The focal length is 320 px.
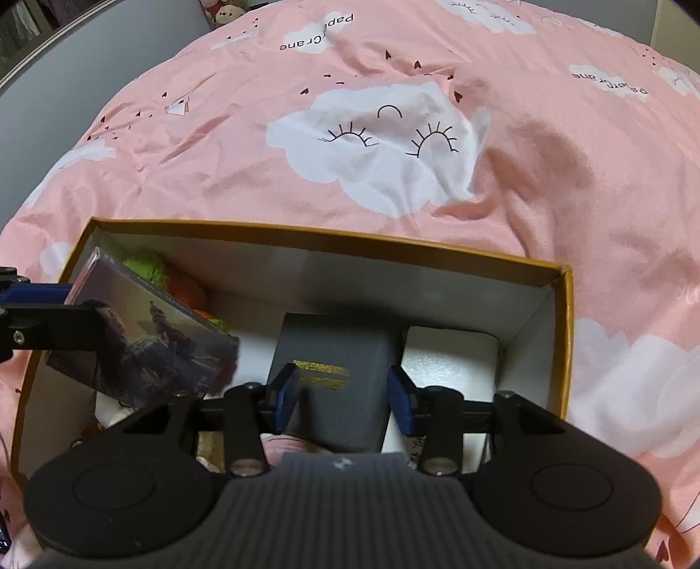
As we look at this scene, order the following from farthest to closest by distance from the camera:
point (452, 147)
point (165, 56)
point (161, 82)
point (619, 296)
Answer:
point (165, 56)
point (161, 82)
point (452, 147)
point (619, 296)

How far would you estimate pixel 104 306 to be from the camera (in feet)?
0.353

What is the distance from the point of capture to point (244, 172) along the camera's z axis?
29.3 cm

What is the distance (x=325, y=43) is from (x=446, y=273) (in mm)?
557

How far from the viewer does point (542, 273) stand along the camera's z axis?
0.360ft

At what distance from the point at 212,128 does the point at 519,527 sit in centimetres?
45.6

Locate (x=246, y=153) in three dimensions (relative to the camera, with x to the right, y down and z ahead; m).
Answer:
(-0.099, -0.145, 0.303)

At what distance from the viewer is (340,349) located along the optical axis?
0.619ft

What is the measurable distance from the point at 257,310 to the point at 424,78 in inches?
11.73

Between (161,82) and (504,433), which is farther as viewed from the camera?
(161,82)

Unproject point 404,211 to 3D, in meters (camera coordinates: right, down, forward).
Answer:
(0.050, -0.068, 0.260)

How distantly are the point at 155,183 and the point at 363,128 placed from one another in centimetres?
24.7

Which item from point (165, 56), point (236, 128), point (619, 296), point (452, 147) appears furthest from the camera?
point (165, 56)

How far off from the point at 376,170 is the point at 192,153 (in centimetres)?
23.1

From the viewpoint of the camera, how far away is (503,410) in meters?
0.078

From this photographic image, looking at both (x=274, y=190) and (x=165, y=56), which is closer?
(x=274, y=190)

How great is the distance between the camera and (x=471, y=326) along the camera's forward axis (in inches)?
6.82

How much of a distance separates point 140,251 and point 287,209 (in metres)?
0.128

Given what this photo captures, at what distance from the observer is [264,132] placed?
310mm

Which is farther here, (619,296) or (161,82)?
(161,82)

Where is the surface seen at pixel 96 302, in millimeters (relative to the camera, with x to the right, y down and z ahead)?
(-100, 3, 105)

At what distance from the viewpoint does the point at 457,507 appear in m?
0.043

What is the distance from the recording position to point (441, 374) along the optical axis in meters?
0.174
